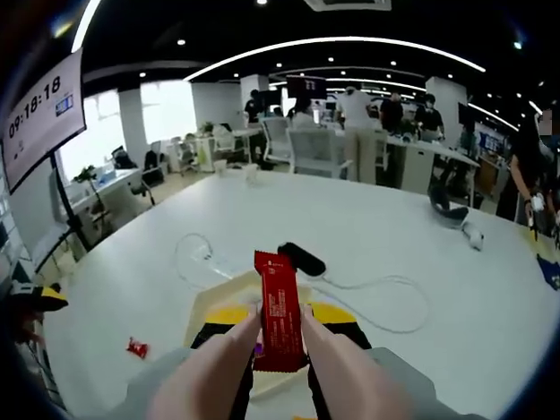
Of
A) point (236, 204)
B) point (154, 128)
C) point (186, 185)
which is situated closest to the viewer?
point (236, 204)

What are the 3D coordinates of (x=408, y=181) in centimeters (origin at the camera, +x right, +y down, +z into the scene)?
(167.7, -39.2, 206.3)

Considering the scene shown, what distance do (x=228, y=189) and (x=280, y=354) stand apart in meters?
0.75

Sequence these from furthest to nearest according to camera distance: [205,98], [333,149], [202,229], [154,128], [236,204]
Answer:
1. [205,98]
2. [154,128]
3. [333,149]
4. [236,204]
5. [202,229]

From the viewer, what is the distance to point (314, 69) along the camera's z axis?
4.59 m

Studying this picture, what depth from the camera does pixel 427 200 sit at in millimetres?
587

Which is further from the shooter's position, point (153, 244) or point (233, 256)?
point (153, 244)

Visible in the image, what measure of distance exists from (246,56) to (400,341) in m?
5.81

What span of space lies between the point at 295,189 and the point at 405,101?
6471 mm

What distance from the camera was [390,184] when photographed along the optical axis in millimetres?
2471

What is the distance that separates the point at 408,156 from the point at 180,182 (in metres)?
3.99

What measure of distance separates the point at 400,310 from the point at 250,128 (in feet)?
14.68

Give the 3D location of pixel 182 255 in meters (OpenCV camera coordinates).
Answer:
(-0.243, 0.112, 0.419)

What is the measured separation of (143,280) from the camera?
13.32 inches

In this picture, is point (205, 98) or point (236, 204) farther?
point (205, 98)

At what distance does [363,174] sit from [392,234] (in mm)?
1827

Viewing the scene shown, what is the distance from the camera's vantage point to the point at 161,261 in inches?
15.78

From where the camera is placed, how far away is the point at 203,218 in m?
0.58

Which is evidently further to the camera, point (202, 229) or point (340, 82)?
point (340, 82)

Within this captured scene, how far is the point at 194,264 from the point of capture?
0.39 m

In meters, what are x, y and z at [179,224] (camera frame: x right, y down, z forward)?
(-0.325, 0.044, 0.554)

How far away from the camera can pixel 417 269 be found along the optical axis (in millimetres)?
319

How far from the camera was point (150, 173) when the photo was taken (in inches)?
75.37
